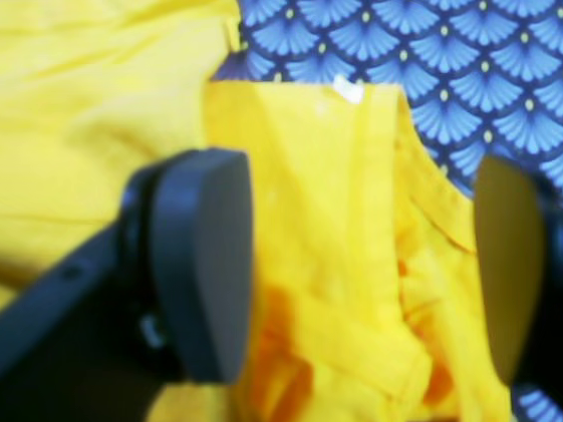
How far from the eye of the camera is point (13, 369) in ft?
0.221

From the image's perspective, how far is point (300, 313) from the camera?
0.163m

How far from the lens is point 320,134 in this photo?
20.1 centimetres

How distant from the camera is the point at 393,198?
18.7 centimetres

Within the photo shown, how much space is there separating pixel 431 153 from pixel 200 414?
14.0 cm

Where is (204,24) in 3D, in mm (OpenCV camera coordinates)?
(-34, -86, 266)

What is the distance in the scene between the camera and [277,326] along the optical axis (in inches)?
6.37

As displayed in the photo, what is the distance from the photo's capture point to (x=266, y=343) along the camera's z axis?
0.526ft

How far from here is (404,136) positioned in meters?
0.219

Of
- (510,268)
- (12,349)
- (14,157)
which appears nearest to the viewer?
(12,349)

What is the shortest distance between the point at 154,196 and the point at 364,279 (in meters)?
0.099

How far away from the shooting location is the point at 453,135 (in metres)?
0.235

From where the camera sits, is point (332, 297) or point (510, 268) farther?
point (332, 297)

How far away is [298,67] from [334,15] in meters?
0.037

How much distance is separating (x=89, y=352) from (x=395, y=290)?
0.359ft

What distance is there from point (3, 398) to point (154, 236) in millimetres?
29

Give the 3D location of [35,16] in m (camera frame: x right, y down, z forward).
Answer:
(-0.112, -0.090, 0.278)

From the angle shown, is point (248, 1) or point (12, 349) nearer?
point (12, 349)

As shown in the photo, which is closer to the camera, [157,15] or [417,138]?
[417,138]

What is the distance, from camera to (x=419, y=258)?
0.181 m

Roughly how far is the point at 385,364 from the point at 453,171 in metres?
0.102

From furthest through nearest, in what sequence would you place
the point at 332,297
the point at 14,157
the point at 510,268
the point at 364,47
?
1. the point at 364,47
2. the point at 14,157
3. the point at 332,297
4. the point at 510,268

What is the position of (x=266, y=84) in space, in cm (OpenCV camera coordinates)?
(-0.5, -4.9, 22.0)
